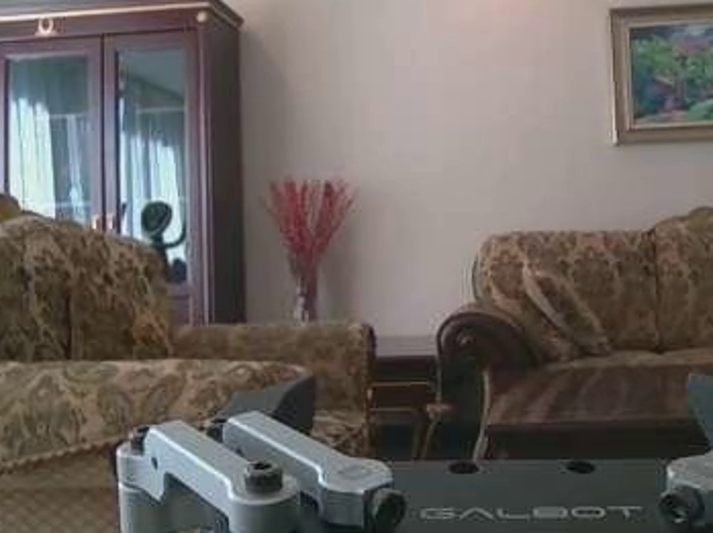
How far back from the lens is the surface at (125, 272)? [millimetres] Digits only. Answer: 2349
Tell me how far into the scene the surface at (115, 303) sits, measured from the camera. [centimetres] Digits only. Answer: 210.6
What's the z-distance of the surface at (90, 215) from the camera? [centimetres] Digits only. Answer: 364.8
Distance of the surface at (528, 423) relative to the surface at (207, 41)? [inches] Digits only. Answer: 101.1
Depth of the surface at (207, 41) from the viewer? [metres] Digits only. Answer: 3.604
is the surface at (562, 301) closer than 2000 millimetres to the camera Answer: no
